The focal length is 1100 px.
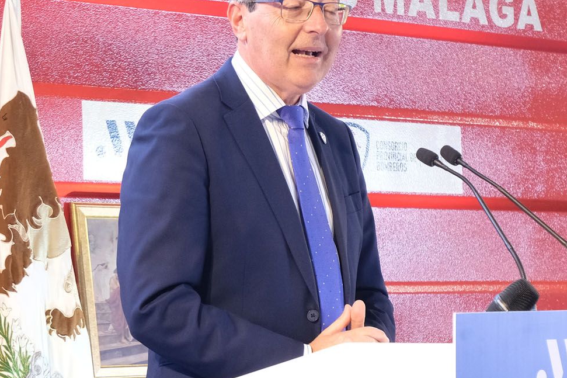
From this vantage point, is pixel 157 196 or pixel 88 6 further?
pixel 88 6

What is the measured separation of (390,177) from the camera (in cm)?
320

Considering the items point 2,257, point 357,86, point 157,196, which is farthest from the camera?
point 357,86

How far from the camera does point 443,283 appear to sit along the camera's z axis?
10.8 ft

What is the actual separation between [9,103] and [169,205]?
100cm

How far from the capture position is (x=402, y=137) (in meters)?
3.22

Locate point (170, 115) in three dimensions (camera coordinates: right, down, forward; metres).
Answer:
(-0.18, -0.12, 1.74)

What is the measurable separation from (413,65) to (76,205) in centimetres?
114

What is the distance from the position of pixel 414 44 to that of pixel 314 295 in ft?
5.63

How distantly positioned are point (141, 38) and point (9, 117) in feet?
1.53

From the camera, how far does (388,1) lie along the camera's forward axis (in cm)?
321

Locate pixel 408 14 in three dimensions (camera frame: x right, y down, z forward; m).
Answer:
(0.37, -0.51, 3.25)

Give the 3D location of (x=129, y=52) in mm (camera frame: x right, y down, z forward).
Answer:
(-393, -348, 2802)

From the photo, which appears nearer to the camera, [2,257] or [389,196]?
[2,257]

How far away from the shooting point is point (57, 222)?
100 inches

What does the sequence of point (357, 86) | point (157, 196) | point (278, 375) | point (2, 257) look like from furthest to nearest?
point (357, 86), point (2, 257), point (157, 196), point (278, 375)

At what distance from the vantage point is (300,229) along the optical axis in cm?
174

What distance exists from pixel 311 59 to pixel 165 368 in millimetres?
574

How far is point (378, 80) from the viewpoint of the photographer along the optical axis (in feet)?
10.5

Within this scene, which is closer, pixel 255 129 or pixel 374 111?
pixel 255 129

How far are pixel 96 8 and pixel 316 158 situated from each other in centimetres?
105

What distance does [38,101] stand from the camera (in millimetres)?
2660

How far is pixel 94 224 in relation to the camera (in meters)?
2.69
